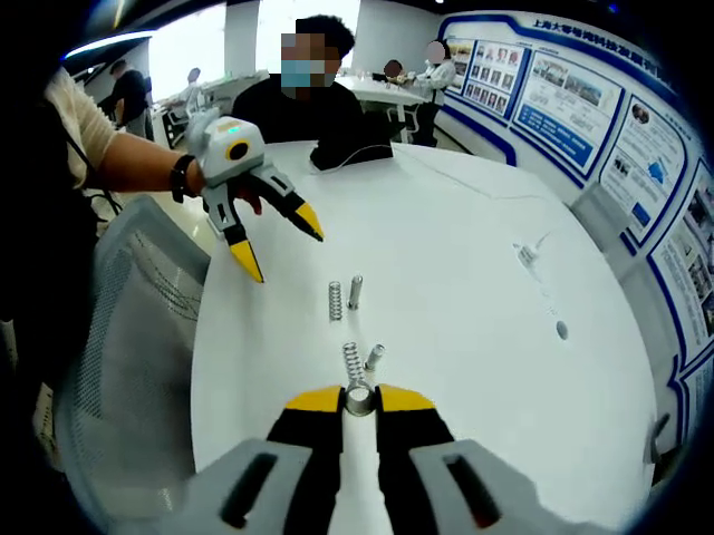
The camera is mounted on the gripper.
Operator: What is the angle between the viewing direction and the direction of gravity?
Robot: 39 degrees
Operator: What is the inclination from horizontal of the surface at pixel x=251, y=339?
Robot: 0 degrees
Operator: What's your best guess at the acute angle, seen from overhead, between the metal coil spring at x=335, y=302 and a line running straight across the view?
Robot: 86 degrees
